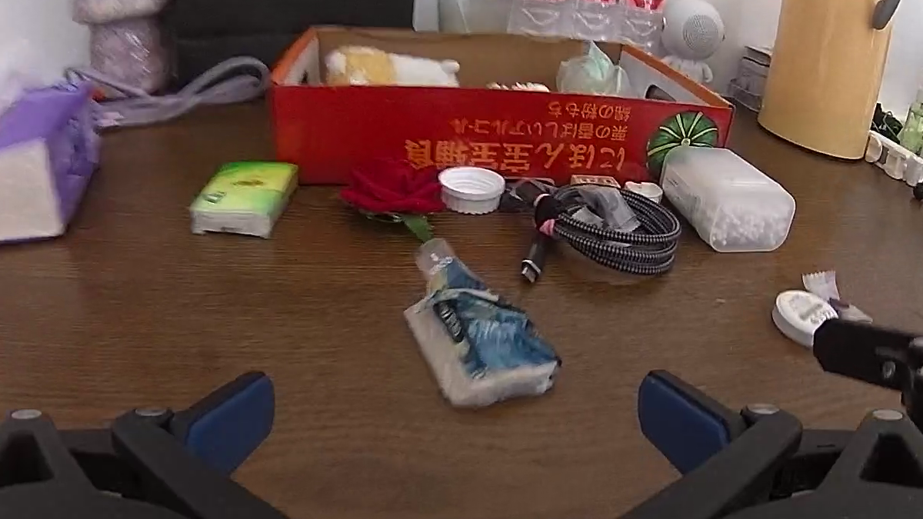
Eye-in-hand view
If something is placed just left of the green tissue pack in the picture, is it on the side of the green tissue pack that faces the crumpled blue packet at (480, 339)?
no

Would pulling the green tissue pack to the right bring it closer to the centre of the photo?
yes

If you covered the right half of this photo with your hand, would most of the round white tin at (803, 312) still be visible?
no

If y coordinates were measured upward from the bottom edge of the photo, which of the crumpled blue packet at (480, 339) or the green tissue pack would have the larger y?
the green tissue pack

